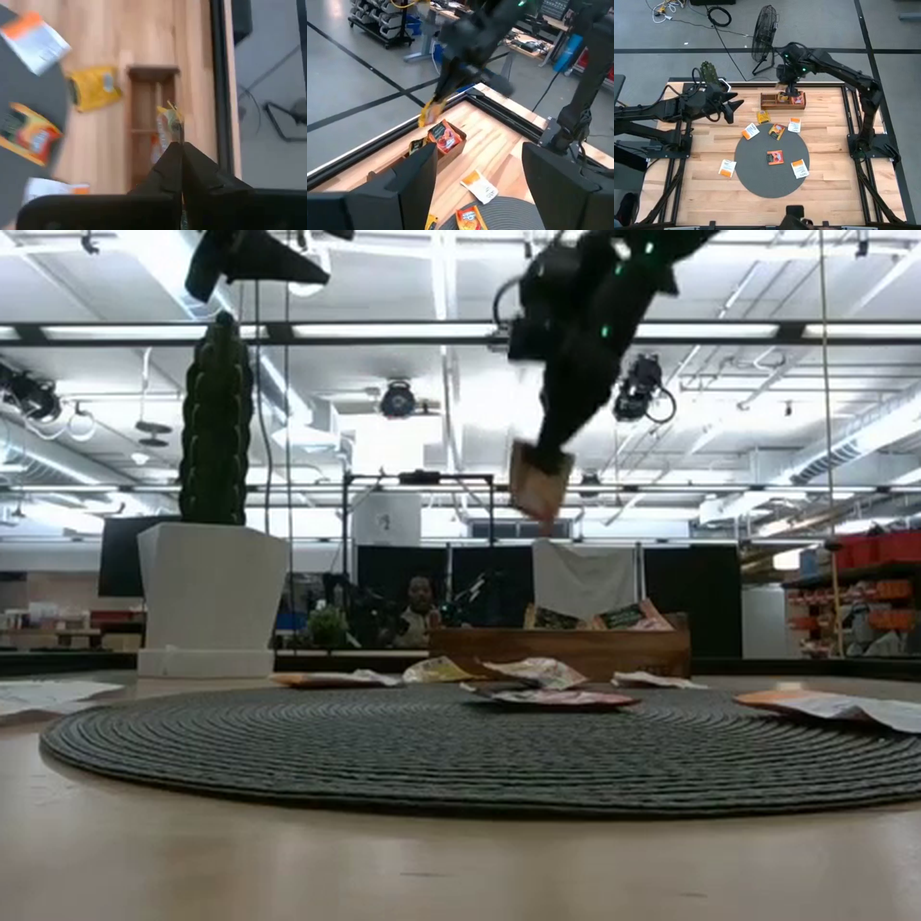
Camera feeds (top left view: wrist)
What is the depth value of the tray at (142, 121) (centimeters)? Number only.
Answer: 31.5
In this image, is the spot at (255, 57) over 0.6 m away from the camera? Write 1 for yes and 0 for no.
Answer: 1
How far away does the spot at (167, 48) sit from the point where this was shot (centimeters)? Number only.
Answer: 34.3
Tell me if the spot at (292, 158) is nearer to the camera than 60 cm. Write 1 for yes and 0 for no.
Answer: 0
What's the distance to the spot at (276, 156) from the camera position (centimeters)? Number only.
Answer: 124.4
